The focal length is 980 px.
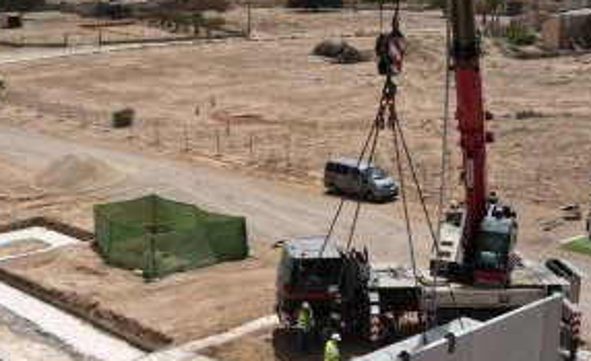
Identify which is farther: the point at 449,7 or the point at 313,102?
the point at 313,102

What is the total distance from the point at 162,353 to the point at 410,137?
2580 centimetres

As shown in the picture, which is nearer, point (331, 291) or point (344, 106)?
point (331, 291)

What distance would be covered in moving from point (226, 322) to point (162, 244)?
175 inches

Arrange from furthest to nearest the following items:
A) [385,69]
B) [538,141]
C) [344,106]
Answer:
[344,106] → [538,141] → [385,69]

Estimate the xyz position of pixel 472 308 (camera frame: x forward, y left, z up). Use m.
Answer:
(20.55, -3.62, -2.65)

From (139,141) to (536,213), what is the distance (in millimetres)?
19423

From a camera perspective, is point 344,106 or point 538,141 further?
point 344,106

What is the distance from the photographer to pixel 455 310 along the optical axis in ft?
67.1

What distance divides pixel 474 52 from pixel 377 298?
5458 mm

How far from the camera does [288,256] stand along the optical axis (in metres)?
20.8

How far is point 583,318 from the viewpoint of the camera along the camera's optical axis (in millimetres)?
23147

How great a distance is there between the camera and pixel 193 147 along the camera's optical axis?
142 feet

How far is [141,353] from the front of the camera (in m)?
20.8

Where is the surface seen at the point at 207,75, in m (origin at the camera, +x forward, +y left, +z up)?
(66.25, 5.94, 7.09)

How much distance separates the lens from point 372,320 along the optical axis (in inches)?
807

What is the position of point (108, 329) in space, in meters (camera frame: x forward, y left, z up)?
(22.07, 4.28, -3.41)

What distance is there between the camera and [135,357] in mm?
20564

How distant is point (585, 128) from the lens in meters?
44.5

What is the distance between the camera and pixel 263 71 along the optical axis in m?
67.0

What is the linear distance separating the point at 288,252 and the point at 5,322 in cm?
706

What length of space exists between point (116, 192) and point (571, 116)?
23.4m

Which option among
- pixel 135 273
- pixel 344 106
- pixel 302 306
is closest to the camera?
pixel 302 306
